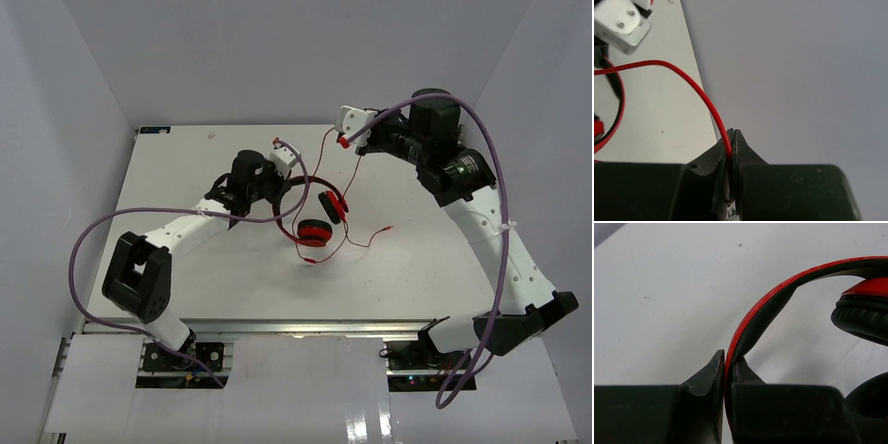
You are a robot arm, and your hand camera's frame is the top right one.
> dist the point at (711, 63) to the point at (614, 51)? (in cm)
About 30.6cm
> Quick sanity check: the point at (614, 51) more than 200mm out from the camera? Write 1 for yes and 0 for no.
1
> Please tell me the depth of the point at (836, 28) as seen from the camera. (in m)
About 0.450m
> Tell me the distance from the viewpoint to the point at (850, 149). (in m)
About 0.489m
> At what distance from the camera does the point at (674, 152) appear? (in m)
About 0.572m
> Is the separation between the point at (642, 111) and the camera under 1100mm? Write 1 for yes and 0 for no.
1
